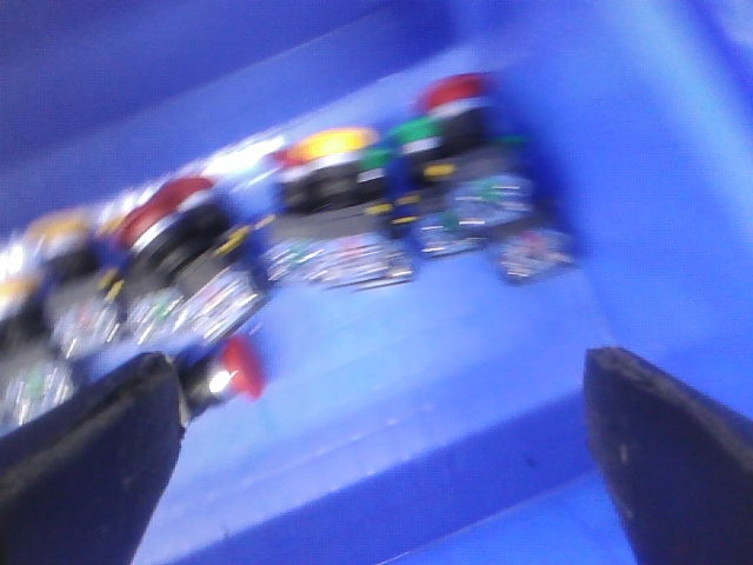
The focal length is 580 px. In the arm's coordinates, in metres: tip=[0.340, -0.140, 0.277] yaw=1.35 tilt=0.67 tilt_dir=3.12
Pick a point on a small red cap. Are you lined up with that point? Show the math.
Small red cap: pixel (239, 365)
Going straight down, the gripper lands at: (422, 432)
Offset right in the image ≈ -0.092 m
Offset up in the image ≈ 0.031 m
Image right, in the arm's axes = (cos(yaw), sin(yaw)) = (cos(1.35), sin(1.35)) = (0.219, 0.976)
Image up, in the arm's axes = (-sin(yaw), cos(yaw)) = (-0.976, 0.219)
Move = offset right · image right + offset up · image up = -0.092 · (0.219, 0.976) + 0.031 · (-0.976, 0.219) = (-0.050, -0.083) m
Goal = tip + move = (0.340, -0.140) + (-0.050, -0.083) = (0.290, -0.223) m
Distance to move = √((-0.050)² + (-0.083)²) = 0.097 m
Lined up (within 0.02 m)? 0.097 ≥ 0.02, so no
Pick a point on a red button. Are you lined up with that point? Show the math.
Red button: pixel (178, 201)
Going straight down, the gripper lands at: (422, 432)
Offset right in the image ≈ -0.127 m
Offset up in the image ≈ 0.115 m
Image right, in the arm's axes = (cos(yaw), sin(yaw)) = (cos(1.35), sin(1.35)) = (0.219, 0.976)
Image up, in the arm's axes = (-sin(yaw), cos(yaw)) = (-0.976, 0.219)
Move = offset right · image right + offset up · image up = -0.127 · (0.219, 0.976) + 0.115 · (-0.976, 0.219) = (-0.140, -0.099) m
Goal = tip + move = (0.340, -0.140) + (-0.140, -0.099) = (0.200, -0.239) m
Distance to move = √((-0.140)² + (-0.099)²) = 0.171 m
Lined up (within 0.02 m)? 0.171 ≥ 0.02, so no
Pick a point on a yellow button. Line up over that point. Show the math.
Yellow button: pixel (328, 143)
Going straight down, the gripper lands at: (422, 432)
Offset right in the image ≈ -0.045 m
Offset up in the image ≈ 0.141 m
Image right, in the arm's axes = (cos(yaw), sin(yaw)) = (cos(1.35), sin(1.35)) = (0.219, 0.976)
Image up, in the arm's axes = (-sin(yaw), cos(yaw)) = (-0.976, 0.219)
Move = offset right · image right + offset up · image up = -0.045 · (0.219, 0.976) + 0.141 · (-0.976, 0.219) = (-0.147, -0.013) m
Goal = tip + move = (0.340, -0.140) + (-0.147, -0.013) = (0.193, -0.153) m
Distance to move = √((-0.147)² + (-0.013)²) = 0.148 m
Already lined up (within 0.02 m)? 0.148 ≥ 0.02, so no
